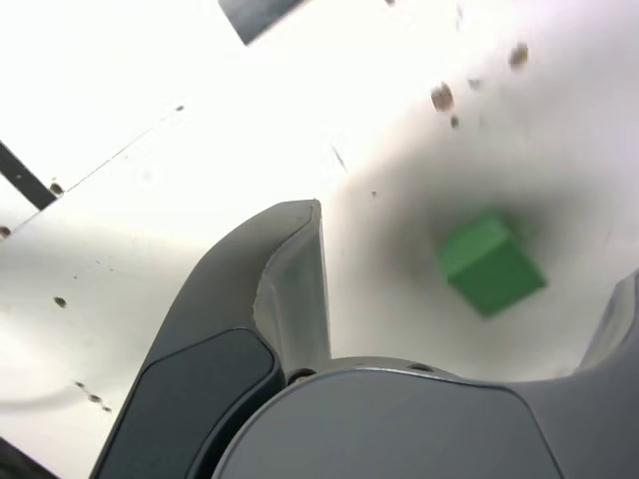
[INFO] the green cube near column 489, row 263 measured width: 4.1 cm
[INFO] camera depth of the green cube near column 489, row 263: 21.2 cm
